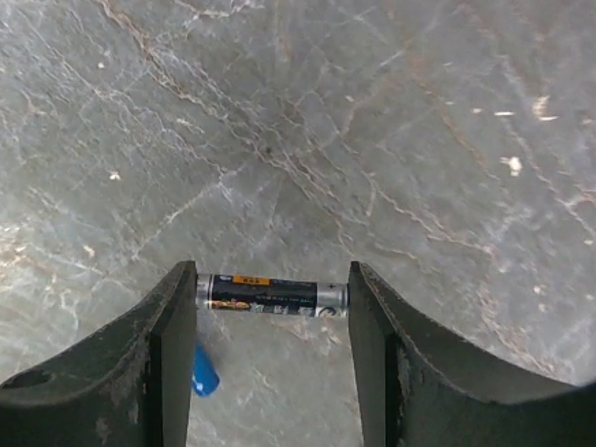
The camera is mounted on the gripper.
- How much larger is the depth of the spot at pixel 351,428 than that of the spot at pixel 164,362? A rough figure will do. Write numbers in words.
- fourteen centimetres
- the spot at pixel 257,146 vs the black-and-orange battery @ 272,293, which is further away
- the spot at pixel 257,146
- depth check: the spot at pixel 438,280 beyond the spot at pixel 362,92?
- yes
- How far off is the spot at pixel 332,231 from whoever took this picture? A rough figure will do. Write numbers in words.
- twenty centimetres
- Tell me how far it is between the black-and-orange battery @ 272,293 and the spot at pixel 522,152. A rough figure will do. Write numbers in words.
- thirteen centimetres
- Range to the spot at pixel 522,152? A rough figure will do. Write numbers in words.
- twenty-two centimetres
